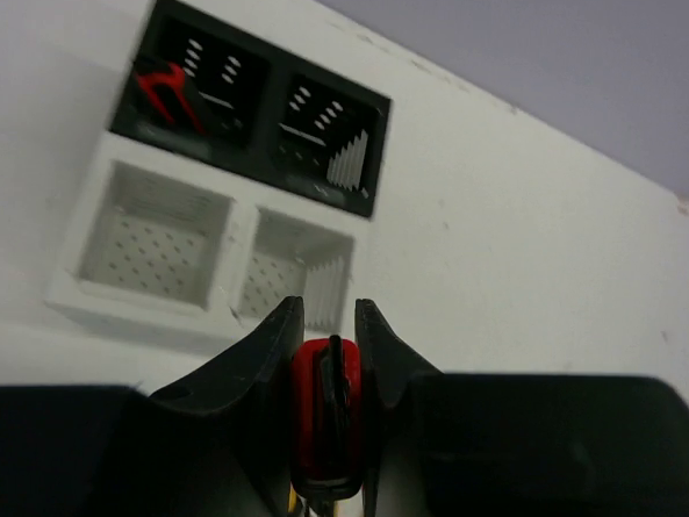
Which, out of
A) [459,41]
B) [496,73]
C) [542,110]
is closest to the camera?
[459,41]

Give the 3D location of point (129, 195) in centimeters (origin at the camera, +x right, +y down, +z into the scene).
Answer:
(-15.2, -4.4, 31.9)

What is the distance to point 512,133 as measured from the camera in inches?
24.39

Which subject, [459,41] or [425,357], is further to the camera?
[459,41]

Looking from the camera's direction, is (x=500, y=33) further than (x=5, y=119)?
Yes

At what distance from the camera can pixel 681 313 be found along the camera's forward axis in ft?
2.37

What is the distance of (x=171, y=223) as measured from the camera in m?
0.37

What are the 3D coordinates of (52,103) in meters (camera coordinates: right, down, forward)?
(-0.244, -0.129, 0.376)

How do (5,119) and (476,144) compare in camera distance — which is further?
(476,144)

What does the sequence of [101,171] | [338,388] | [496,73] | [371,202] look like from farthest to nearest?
1. [496,73]
2. [371,202]
3. [101,171]
4. [338,388]

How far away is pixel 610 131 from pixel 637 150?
0.07m

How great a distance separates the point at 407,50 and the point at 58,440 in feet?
1.97

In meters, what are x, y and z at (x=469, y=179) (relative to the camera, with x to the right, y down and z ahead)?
(0.157, -0.099, 0.568)

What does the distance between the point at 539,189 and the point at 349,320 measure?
0.43 metres

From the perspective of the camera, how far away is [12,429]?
0.105 ft

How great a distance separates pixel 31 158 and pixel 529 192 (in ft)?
1.84

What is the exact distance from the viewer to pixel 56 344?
1.142 ft

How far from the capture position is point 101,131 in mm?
389

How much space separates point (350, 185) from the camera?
36.1 centimetres

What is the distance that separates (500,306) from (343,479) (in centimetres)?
49.0

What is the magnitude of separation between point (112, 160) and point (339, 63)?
322 mm

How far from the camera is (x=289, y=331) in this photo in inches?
4.88

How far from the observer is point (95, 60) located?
39.7 centimetres
